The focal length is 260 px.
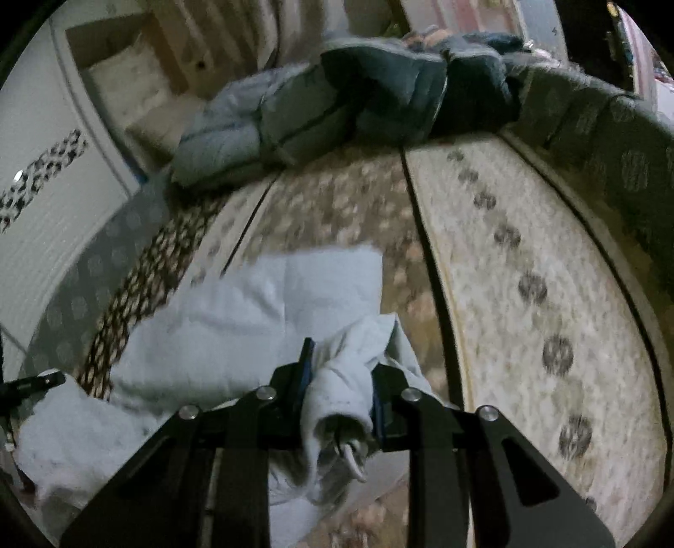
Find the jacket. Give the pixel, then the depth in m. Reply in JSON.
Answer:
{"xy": [236, 321], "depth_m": 0.262}

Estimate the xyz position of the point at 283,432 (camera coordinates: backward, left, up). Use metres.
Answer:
(-0.068, 0.016, -0.047)

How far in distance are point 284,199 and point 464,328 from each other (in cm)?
55.1

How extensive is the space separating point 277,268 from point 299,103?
684mm

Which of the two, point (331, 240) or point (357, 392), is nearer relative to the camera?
point (357, 392)

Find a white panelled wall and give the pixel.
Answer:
(46, 202)

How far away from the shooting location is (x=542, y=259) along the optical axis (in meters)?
0.291

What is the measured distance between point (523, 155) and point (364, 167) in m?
0.412

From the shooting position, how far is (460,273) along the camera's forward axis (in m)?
0.336

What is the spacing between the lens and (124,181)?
0.981 m

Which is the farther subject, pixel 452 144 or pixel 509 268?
pixel 452 144

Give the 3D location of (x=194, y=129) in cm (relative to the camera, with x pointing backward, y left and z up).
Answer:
(-85.0, 60.6, 62.5)

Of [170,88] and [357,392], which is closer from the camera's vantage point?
[357,392]

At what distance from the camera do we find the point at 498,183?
0.427 metres

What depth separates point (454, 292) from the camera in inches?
12.63

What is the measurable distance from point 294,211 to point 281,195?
5.42 inches

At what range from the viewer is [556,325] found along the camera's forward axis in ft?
0.751

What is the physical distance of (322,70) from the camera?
63.2 cm

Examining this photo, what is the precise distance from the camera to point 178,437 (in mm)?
56
